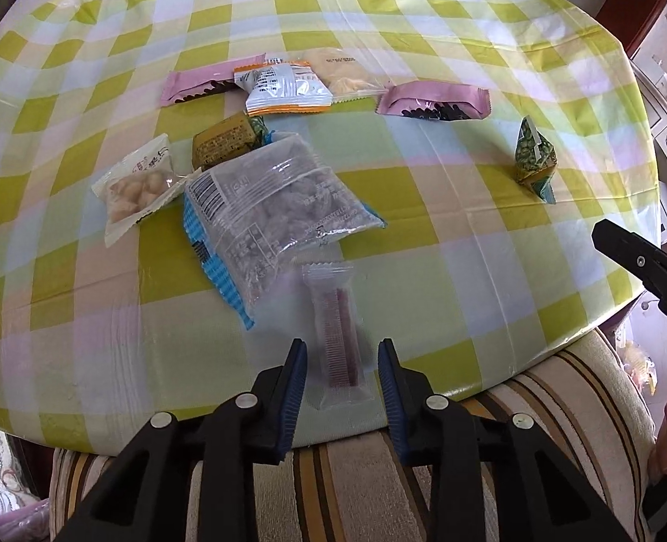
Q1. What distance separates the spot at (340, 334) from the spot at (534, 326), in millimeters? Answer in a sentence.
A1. From the spot at (340, 334) to the spot at (534, 326) it is 124mm.

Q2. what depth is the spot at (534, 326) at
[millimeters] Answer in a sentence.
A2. The estimated depth of the spot at (534, 326) from the camera is 145mm.

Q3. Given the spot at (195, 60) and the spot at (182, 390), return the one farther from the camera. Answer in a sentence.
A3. Measured from the camera, the farther of the spot at (195, 60) and the spot at (182, 390) is the spot at (195, 60).

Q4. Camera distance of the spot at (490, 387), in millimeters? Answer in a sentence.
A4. The depth at the spot at (490, 387) is 133mm.

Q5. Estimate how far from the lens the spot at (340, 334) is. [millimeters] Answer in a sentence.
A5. The camera is separated from the spot at (340, 334) by 128mm.

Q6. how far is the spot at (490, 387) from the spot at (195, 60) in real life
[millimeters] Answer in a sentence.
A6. Going straight from the spot at (195, 60) to the spot at (490, 387) covers 365mm.

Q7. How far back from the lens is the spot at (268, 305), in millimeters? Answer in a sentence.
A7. Measured from the camera, the spot at (268, 305) is 135mm away.

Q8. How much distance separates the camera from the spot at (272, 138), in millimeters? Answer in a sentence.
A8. The image puts the spot at (272, 138) at a depth of 134mm.

